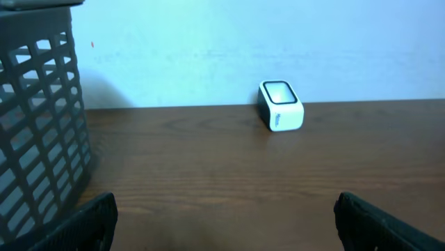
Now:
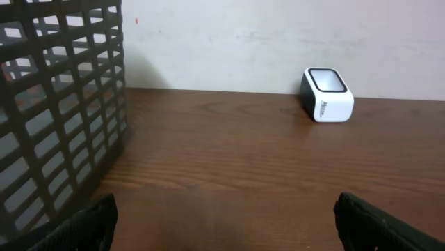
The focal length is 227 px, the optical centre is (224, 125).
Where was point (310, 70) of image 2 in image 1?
[264, 84]
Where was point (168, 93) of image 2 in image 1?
[132, 112]
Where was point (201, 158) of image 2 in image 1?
[168, 180]
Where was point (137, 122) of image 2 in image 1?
[101, 148]
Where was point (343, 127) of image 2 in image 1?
[296, 134]
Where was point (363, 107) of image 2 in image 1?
[313, 112]
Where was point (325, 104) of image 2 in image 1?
[279, 115]
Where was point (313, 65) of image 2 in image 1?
[267, 78]
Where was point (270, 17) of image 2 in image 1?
[224, 35]
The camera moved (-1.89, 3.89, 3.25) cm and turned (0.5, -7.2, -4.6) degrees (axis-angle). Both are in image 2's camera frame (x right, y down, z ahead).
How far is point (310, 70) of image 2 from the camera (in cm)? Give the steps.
Match in image 1: (264, 84)
Lens distortion: small
Corrected for the turn = (264, 84) rotated by (-0.5, 7.2, 4.6) degrees = (297, 89)
Shift in y = 89 − 70 = 19 px
Pixels from centre = 89 − 125 = -36 px
Depth = (focal length × move down − pixels from centre × move ahead) / shift = (227 × 3.89 − (-36) × 3.25) / 19 = (883.03 − (-117)) / 19 = 1000.03 / 19 = 52.6 cm
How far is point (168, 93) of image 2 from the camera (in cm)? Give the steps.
Match in image 1: (132, 112)
Lens distortion: small
Corrected for the turn = (132, 112) rotated by (-0.5, 7.2, 4.6) degrees = (165, 109)
Shift in y = 109 − 93 = 16 px
Pixels from centre = 109 − 125 = -16 px
Depth = (focal length × move down − pixels from centre × move ahead) / shift = (227 × 3.89 − (-16) × 3.25) / 16 = (883.03 − (-52)) / 16 = 935.03 / 16 = 58.4 cm
